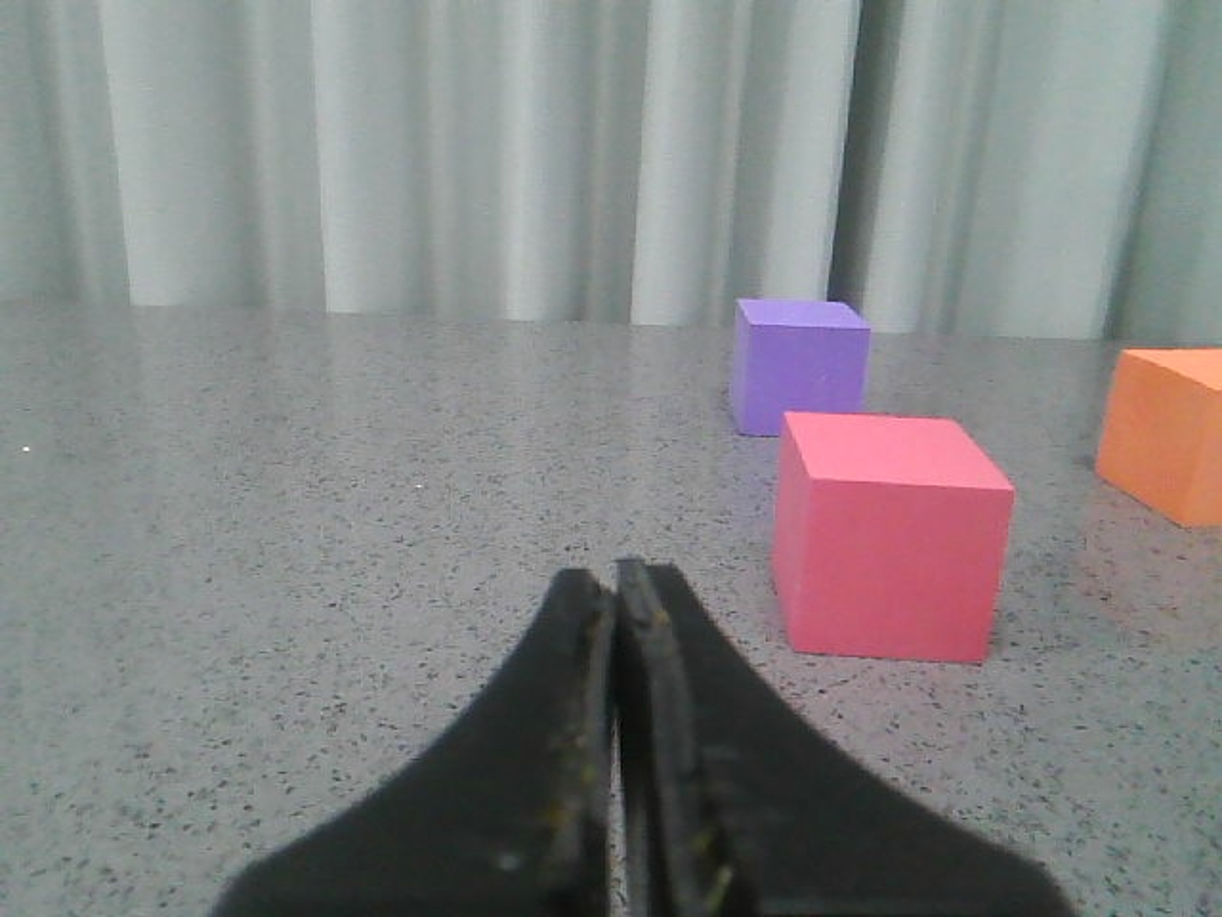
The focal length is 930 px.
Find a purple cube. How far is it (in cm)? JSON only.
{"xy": [799, 363], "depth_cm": 47.4}
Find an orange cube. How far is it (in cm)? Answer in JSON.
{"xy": [1169, 430], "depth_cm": 40.8}
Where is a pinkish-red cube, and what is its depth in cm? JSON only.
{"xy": [892, 532], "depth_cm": 28.4}
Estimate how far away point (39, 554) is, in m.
0.342
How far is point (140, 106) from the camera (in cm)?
65.7
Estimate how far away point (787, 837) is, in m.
0.063
